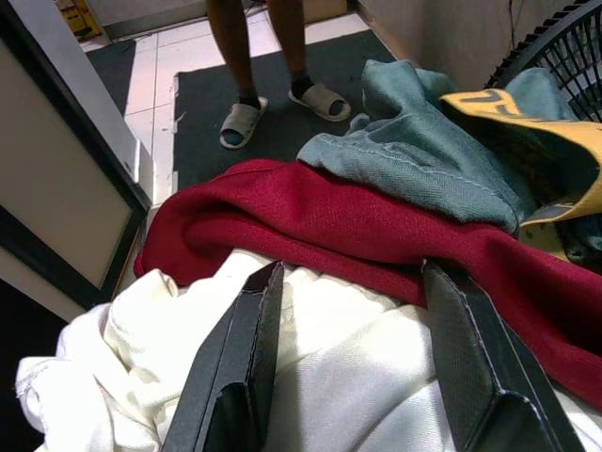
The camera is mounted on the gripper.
how far away is the spot at pixel 394,155 from the camera in this shot
Answer: Roughly 12.6 cm.
Figure out the depth difference between the spot at pixel 506,153 and the closer spot at pixel 435,344
Answer: The gap is 5.3 cm.
When you look at this photo, can you tell me which of the two, the spot at pixel 508,200 or the spot at pixel 226,118, is positioned farther away from the camera that took it?
Answer: The more distant is the spot at pixel 226,118.
Depth estimate for the spot at pixel 400,219, please.
Answer: 10.9 cm.
Estimate the distance that separates the spot at pixel 226,118 and the spot at pixel 400,219.
Answer: roughly 123.0 cm
